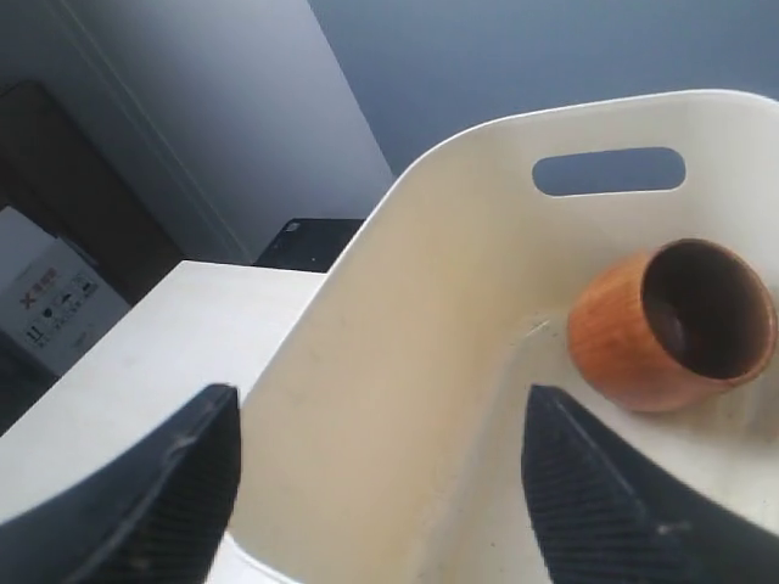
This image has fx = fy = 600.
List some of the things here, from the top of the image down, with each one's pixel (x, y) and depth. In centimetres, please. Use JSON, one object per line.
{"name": "white cardboard box", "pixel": [54, 305], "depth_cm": 129.2}
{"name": "brown cup", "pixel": [679, 324], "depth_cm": 31.7}
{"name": "white plastic bin", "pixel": [382, 437], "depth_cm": 29.1}

